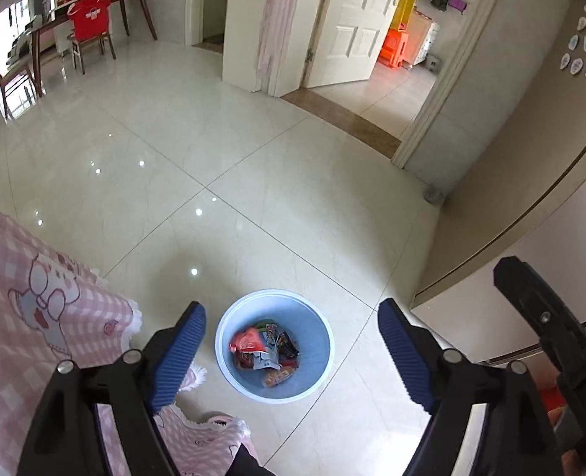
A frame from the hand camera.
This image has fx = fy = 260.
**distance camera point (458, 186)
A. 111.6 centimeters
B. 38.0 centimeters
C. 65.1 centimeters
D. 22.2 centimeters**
A. 111.6 centimeters

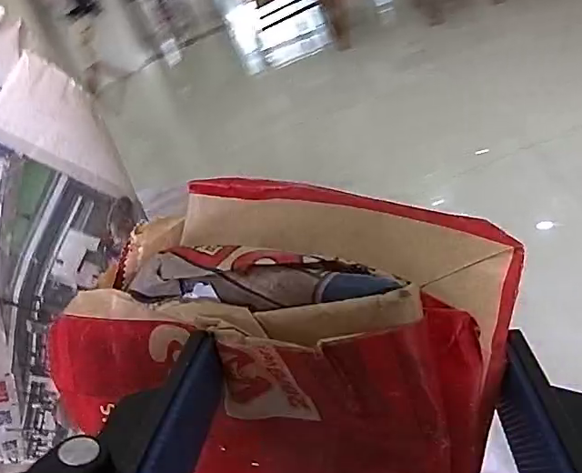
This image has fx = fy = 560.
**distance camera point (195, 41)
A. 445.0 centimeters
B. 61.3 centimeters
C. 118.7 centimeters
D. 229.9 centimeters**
A. 445.0 centimeters

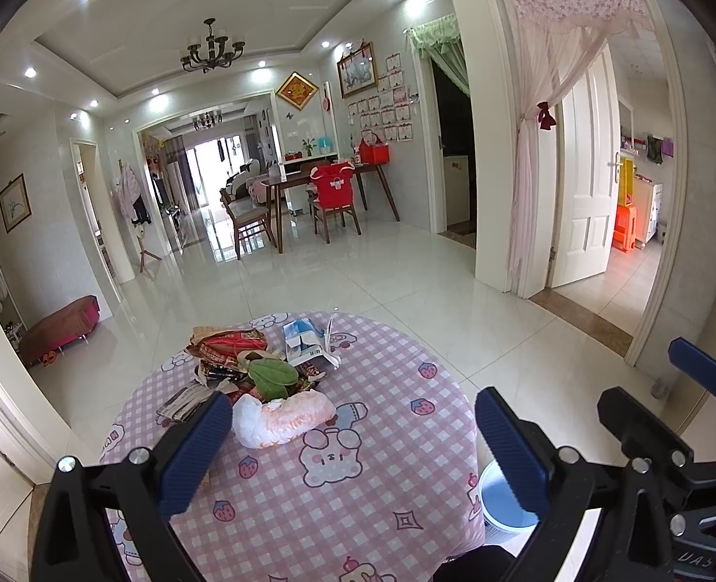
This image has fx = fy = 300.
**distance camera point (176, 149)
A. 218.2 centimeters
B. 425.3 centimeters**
B. 425.3 centimeters

